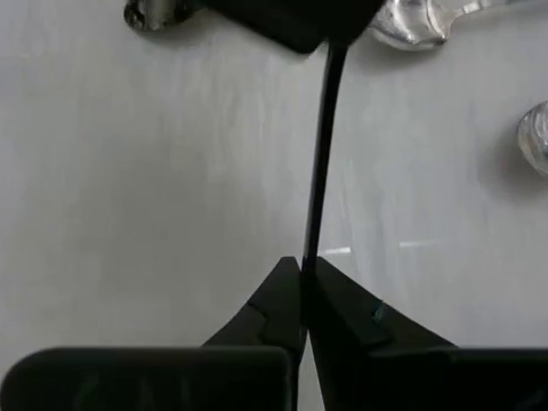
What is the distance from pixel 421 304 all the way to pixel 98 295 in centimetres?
14.1

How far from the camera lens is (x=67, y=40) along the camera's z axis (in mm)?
207

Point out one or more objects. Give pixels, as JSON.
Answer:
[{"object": "black utensil", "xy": [319, 161]}]

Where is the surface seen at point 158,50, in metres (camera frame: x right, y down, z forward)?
(-0.064, -0.085, 0.201)

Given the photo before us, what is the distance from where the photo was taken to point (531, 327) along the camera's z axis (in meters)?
0.151

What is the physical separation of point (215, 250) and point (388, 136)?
0.099 m

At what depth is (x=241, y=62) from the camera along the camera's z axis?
19.6 centimetres

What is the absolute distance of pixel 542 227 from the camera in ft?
0.533

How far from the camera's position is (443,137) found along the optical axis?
177 millimetres

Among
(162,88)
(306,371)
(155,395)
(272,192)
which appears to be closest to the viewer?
(155,395)

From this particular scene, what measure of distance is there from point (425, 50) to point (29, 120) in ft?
0.695

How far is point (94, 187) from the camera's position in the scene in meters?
0.179

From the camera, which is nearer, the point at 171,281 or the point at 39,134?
the point at 171,281

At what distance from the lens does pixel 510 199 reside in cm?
16.7

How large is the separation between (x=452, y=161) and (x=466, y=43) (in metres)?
0.067

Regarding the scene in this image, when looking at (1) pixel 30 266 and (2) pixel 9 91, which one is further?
(2) pixel 9 91

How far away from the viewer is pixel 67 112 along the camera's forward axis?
0.632 ft

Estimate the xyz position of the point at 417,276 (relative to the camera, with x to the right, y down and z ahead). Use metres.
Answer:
(0.061, 0.031, 0.159)
